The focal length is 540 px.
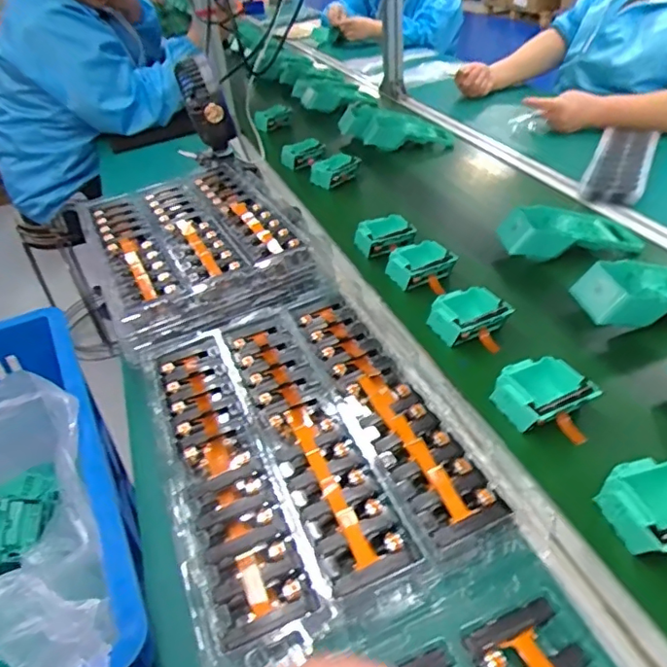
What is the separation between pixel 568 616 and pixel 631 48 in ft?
3.96

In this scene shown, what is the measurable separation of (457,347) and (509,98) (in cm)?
100.4

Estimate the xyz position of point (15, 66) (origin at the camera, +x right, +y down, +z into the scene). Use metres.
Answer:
(-0.761, -0.638, 1.297)

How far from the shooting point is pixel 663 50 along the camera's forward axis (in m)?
1.12

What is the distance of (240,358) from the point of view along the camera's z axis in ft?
2.00

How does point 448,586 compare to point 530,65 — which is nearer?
point 448,586

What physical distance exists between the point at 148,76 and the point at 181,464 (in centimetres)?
119.5

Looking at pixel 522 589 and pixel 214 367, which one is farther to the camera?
pixel 214 367

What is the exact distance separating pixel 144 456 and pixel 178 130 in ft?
3.49

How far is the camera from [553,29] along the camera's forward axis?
1.43m

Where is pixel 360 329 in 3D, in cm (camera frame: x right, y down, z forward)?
(3.1, -0.5, 62.2)

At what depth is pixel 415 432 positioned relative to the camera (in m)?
0.49

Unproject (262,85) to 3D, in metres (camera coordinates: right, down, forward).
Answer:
(-0.210, -0.729, 1.593)

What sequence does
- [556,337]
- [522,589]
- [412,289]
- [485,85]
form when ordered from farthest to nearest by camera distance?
[485,85] > [412,289] > [556,337] > [522,589]

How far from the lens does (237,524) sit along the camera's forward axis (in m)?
0.45

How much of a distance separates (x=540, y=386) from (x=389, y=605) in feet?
0.88

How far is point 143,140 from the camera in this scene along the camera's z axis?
4.475 ft

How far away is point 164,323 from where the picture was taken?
64.4 centimetres

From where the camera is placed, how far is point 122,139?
1352 millimetres

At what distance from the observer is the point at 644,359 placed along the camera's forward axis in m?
0.62

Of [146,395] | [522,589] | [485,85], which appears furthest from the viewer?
[485,85]

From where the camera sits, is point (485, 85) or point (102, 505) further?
point (485, 85)

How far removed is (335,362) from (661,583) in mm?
344
